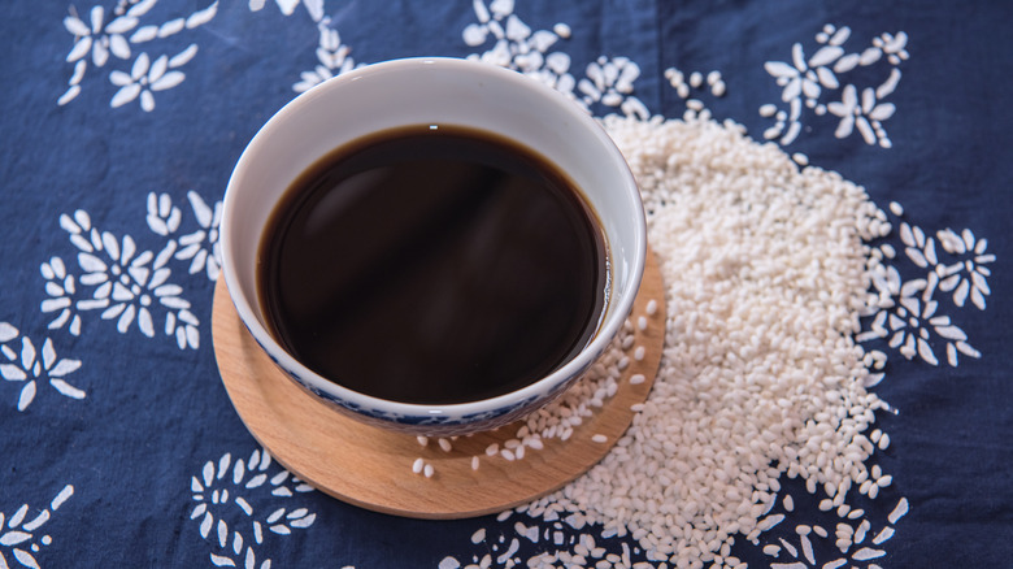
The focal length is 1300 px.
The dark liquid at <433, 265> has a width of 10 cm.
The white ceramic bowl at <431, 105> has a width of 11 cm.
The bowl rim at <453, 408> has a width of 10 cm.
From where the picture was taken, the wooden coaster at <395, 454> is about 37 cm away.
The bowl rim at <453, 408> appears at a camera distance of 32 cm.
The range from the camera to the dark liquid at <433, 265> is 37 cm.
